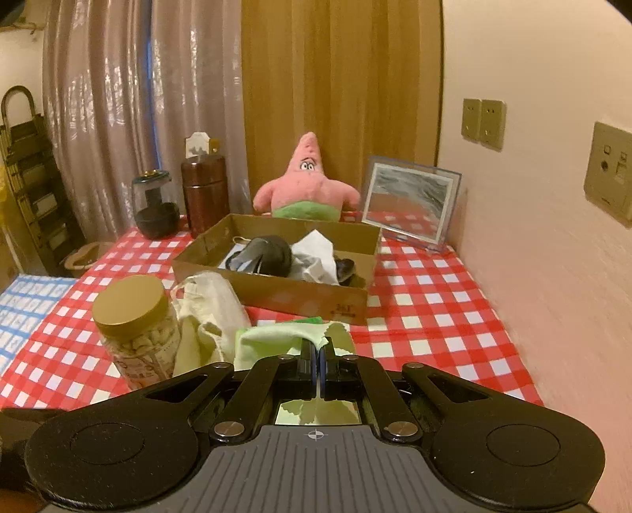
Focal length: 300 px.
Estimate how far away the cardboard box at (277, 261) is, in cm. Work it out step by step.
True span ≈ 34.8 cm
Endpoints: (188, 247), (373, 276)
Apparent span = √((373 - 188)² + (276 - 247)²) = 187 px
Depth = focal length × true span / apparent span = 300 × 34.8 / 187 = 55.8 cm
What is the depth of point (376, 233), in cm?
56.0
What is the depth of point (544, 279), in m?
0.307
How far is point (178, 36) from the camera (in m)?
1.112
